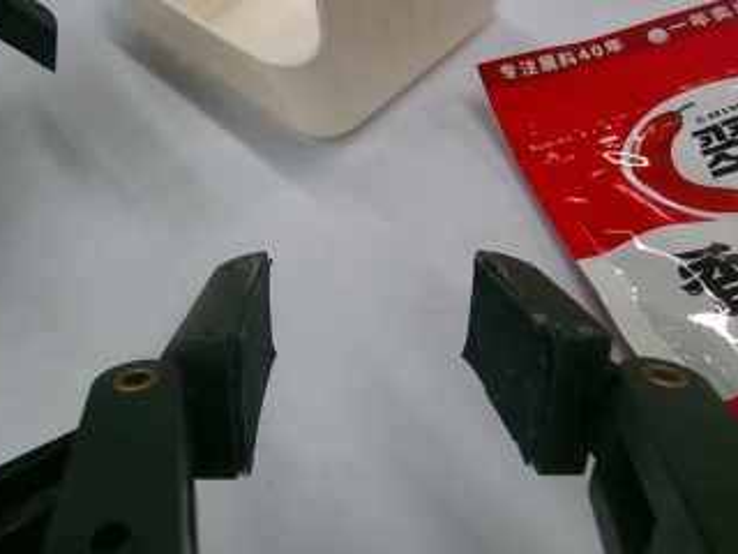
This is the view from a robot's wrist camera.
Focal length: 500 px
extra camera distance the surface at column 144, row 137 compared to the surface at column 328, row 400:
4 inches
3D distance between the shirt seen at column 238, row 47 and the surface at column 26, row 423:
Not in view
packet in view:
1
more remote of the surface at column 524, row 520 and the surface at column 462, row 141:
The surface at column 462, row 141
